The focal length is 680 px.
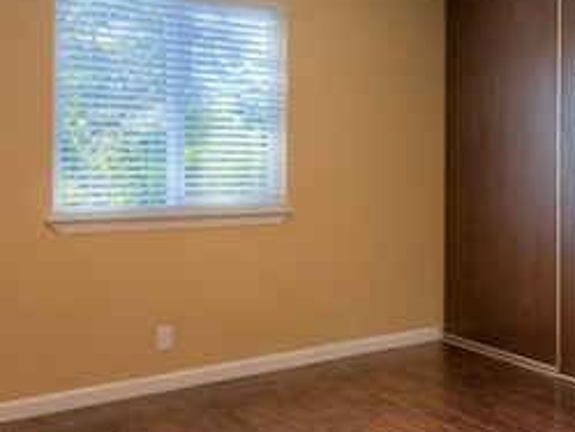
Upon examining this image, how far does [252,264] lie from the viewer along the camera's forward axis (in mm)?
4037

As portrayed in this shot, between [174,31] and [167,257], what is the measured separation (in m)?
1.20

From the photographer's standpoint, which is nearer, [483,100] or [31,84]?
[31,84]

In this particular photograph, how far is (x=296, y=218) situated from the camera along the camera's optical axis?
4.15 metres

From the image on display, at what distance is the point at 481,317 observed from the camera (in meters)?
4.34

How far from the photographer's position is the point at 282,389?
3.76 metres

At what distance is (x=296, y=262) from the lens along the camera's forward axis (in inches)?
164

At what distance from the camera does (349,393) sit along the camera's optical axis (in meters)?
3.63

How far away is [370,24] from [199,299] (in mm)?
1991

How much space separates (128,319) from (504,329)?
86.5 inches

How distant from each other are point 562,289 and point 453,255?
3.21ft

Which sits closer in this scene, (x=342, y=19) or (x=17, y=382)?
(x=17, y=382)

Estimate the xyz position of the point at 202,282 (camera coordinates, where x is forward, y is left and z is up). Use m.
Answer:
(3.90, 0.44, -0.36)

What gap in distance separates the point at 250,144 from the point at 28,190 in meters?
1.16

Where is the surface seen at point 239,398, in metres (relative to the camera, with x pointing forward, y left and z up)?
(3.65, 0.22, -0.93)

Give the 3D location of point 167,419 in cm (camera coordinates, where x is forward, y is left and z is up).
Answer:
(341, 53, -94)

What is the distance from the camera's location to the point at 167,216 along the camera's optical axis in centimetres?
378

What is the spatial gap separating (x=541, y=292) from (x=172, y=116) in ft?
7.54

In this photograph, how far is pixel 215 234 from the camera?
3.93 meters

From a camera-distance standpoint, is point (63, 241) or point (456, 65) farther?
point (456, 65)

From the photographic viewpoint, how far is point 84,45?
356 centimetres
